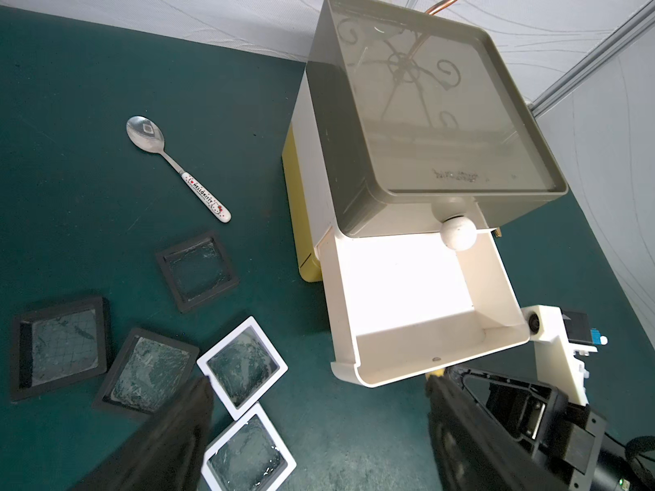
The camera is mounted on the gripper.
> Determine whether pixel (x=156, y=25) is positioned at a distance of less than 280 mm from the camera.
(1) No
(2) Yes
(1) No
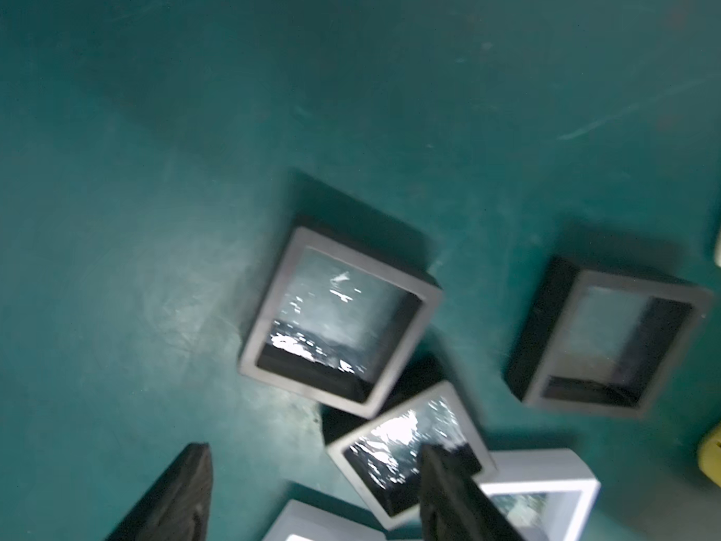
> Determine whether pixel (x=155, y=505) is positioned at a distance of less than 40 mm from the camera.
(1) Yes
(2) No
(2) No
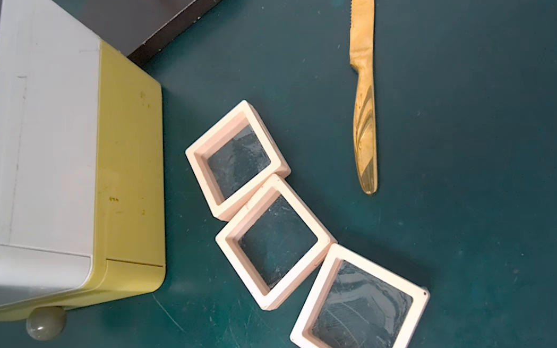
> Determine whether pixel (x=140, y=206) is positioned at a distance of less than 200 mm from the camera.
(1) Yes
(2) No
(2) No
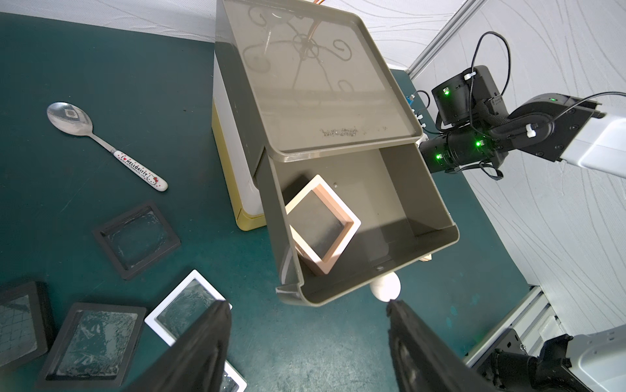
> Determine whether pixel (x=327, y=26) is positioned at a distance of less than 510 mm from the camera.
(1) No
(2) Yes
(2) Yes
